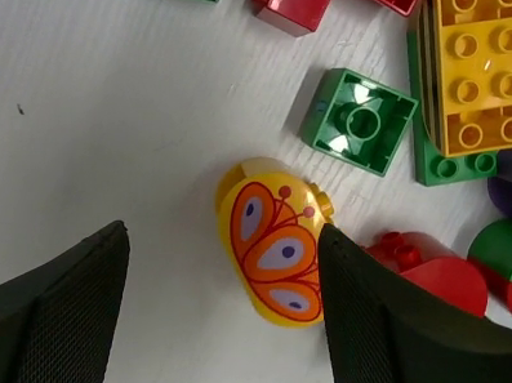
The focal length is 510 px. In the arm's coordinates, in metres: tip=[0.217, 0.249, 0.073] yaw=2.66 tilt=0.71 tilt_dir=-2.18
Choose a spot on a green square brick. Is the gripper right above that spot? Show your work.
Green square brick: at (357, 120)
Going straight down, the gripper lands at: (210, 192)
Offset right in the picture ≈ 0.057 m
Offset up in the picture ≈ 0.030 m
Picture right, in the arm's axes = (cos(yaw), sin(yaw)) = (cos(2.66), sin(2.66)) = (-0.886, 0.463)
Picture up, in the arm's axes = (-sin(yaw), cos(yaw)) = (-0.463, -0.886)
Move = offset right × picture right + offset up × picture up = 0.057 × (-0.886, 0.463) + 0.030 × (-0.463, -0.886) = (-0.064, 0.000) m
Target = tip + move = (0.217, 0.249) + (-0.064, 0.000) = (0.153, 0.249) m
Length of the move = √((-0.064)² + 0.000²) = 0.064 m
Lined up (within 0.02 m)? 0.064 ≥ 0.02, so no
